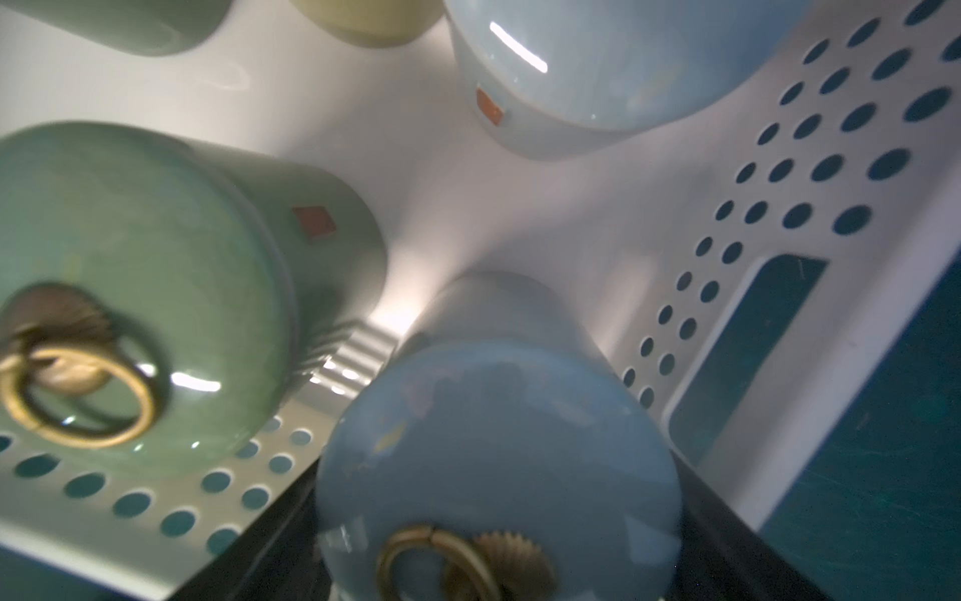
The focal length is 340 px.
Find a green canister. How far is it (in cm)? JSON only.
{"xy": [188, 259], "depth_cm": 6.6}
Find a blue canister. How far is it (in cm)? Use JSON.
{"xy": [552, 479], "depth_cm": 6.2}
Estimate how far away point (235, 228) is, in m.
0.067
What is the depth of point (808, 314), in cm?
9.3
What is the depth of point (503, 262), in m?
0.157
